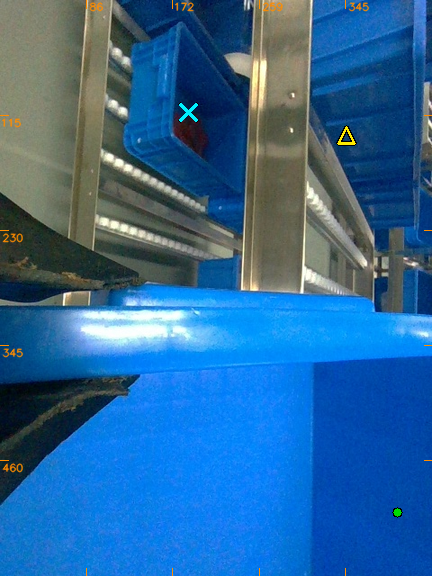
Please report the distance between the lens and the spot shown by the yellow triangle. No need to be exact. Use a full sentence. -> The distance from the camera to the spot shown by the yellow triangle is 0.72 meters.
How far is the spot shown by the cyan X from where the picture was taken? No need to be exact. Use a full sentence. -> The spot shown by the cyan X has a depth from the camera of 1.20 meters.
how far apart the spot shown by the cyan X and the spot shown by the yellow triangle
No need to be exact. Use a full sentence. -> Taking depth into account, the spot shown by the cyan X and the spot shown by the yellow triangle are 0.66 meters apart.
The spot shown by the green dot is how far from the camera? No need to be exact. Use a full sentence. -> The depth at the spot shown by the green dot is 0.22 meters.
